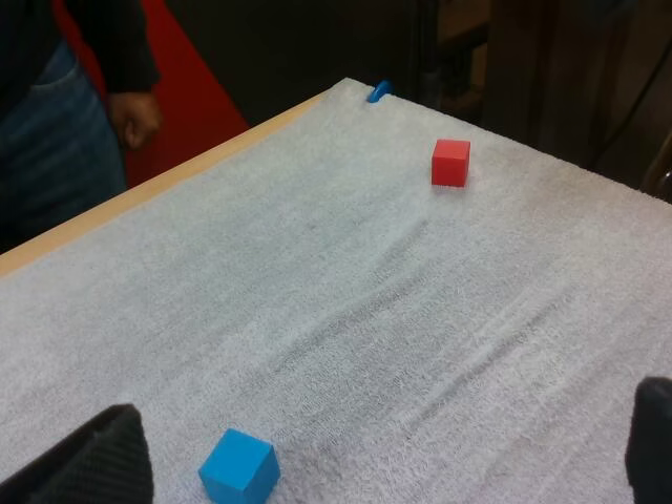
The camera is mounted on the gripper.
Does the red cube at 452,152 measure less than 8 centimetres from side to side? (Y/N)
Y.
